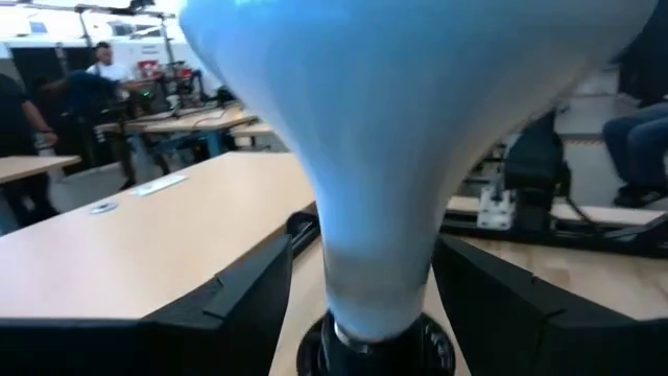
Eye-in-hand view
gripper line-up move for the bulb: 0.1 inches to the right and 2.3 inches up.
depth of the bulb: 2.4 inches.
